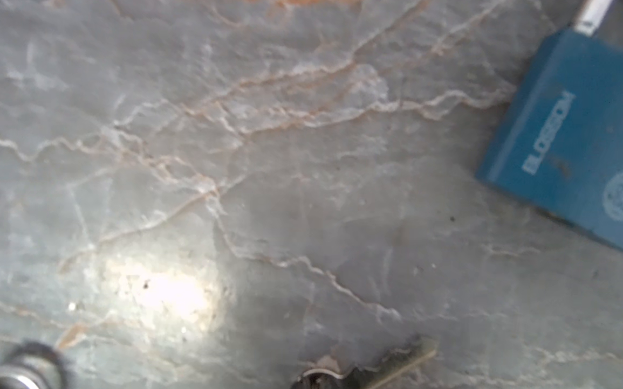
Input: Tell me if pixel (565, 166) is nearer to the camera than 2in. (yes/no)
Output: No
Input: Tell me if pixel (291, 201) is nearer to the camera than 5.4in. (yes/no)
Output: Yes
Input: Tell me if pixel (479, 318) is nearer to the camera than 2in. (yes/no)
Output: No
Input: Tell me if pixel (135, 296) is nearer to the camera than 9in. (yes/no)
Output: Yes
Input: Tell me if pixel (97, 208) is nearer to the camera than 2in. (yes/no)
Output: No
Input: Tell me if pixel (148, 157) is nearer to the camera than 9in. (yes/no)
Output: Yes
